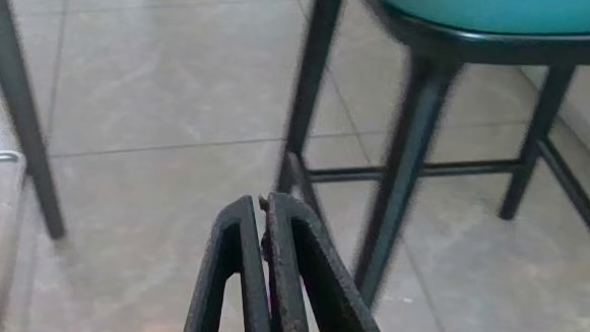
Input: depth of pixel column 341, row 217
Round it.
Output: Roughly 4 feet.
Input: I'm wondering how far pixel column 341, row 217 is from pixel column 153, row 250. Round it.
Output: It comes to 1 foot.
Input: Which has the larger depth value, pixel column 140, row 156 or pixel column 134, row 32?
Output: My answer is pixel column 134, row 32.
Input: Now determine: pixel column 181, row 131 or pixel column 153, row 250, which is farther from the camera?
Output: My answer is pixel column 181, row 131.
Input: From where the camera stands, is pixel column 121, row 40 or pixel column 141, row 161 closer?
Output: Pixel column 141, row 161 is nearer the lens.
